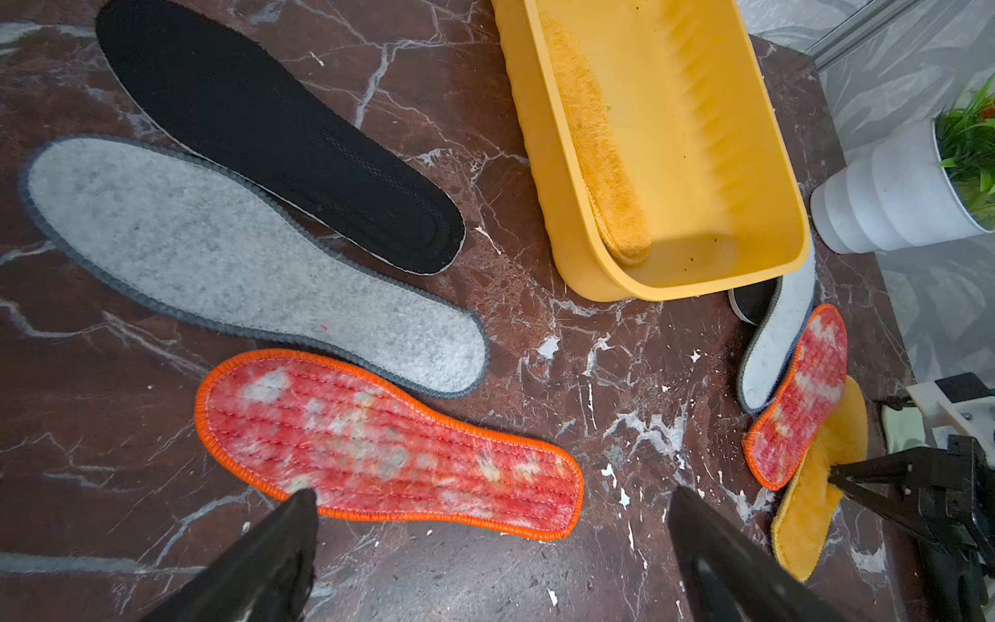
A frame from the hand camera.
Operator: With 12 o'clock as straight ahead, which is closer to the direction of the red-orange insole at x=302, y=422 for a viewer at the camera looking where it looks: 9 o'clock or 3 o'clock?
Robot: 9 o'clock
Operator: Which of right or left would make the claim 'the black insole at x=215, y=92 isn't on the gripper's ___' a lie, judging by the camera view?
Robot: left
Operator: Want the red-orange insole at x=302, y=422 farther from the image centre? Push it from which side, right or left?
Robot: right
